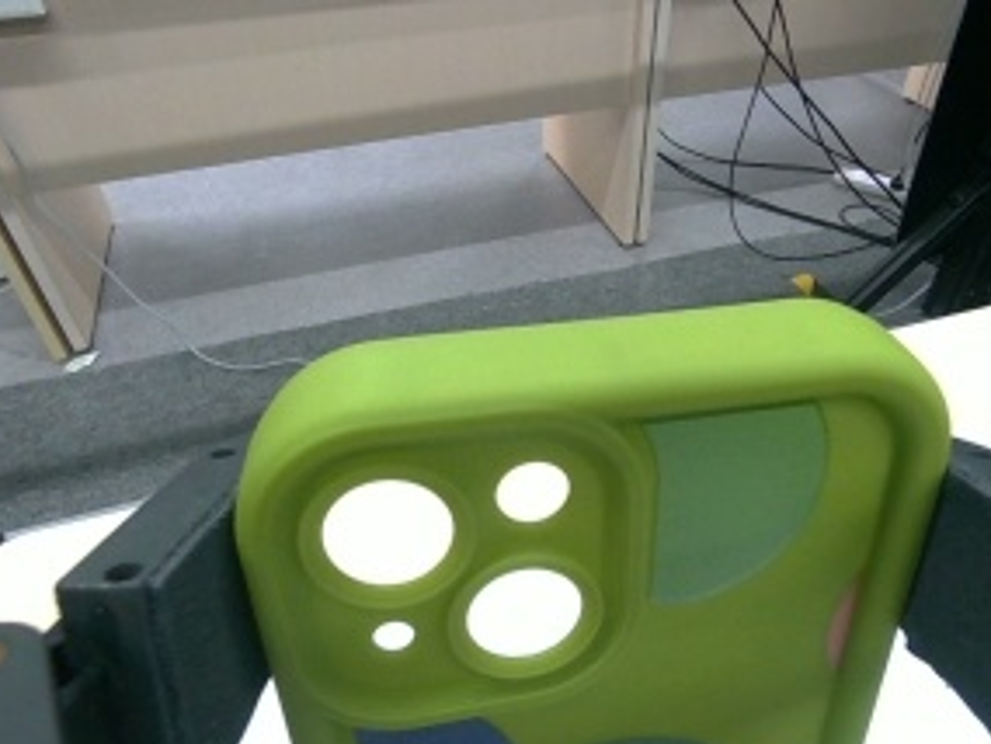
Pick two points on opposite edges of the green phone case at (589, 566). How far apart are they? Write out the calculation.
Real size ≈ 6.7 cm
Opposite edges: (245, 566), (912, 566)
Apparent size = 912 - 245 = 667 px
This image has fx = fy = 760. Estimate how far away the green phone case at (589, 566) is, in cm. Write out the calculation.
Depth = focal length · real size / apparent size = 760 · 6.7 / 667 = 7.6 cm
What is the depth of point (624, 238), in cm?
174.7
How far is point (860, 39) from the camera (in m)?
1.582
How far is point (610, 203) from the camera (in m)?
1.759
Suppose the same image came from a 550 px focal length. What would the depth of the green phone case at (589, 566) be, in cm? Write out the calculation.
Depth = focal length · real size / apparent size = 550 · 6.7 / 667 = 5.5 cm
